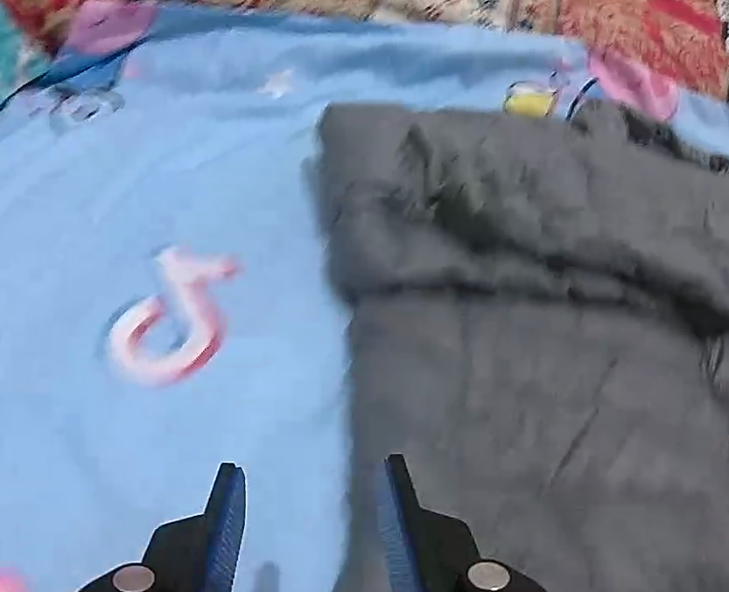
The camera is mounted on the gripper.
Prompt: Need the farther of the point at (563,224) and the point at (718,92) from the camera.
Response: The point at (718,92)

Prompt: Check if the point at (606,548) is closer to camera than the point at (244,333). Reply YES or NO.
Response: YES

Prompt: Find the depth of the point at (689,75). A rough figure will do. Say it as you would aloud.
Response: Fifty-one centimetres

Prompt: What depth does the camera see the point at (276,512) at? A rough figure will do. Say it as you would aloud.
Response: Twenty-three centimetres

